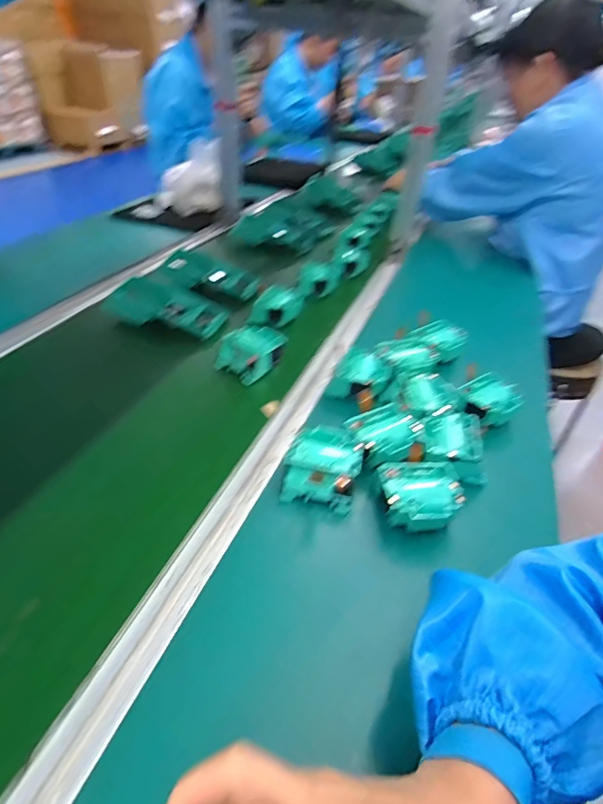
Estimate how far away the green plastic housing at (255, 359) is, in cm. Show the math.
Edges: (275, 330), (243, 385)
Physical size ≈ 9.3 cm
Size in pixels = sqrt((275 - 243)^2 + (385 - 330)^2) = 64 px
Focal length ≈ 450 px
Depth = focal length * physical size / size in pixels = 450 * 9.3 / 64 = 65.4 cm
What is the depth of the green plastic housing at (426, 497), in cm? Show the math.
Edges: (381, 497), (465, 497)
Physical size ≈ 8.4 cm
Size in pixels = 465 - 381 = 84 px
Depth = focal length * physical size / size in pixels = 450 * 8.4 / 84 = 45.0 cm
